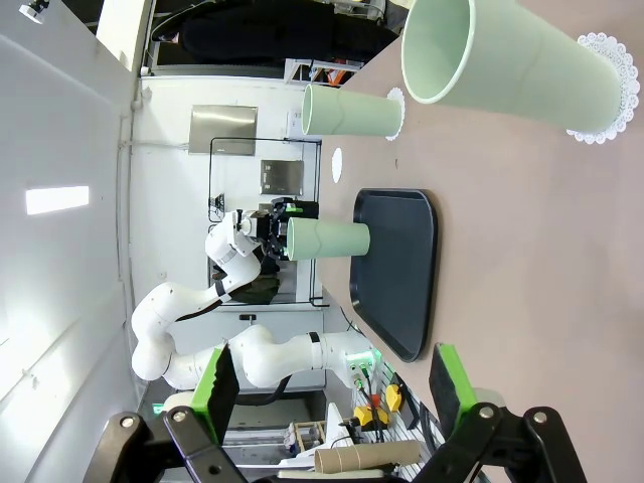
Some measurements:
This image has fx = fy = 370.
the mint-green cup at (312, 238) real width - 7 centimeters.
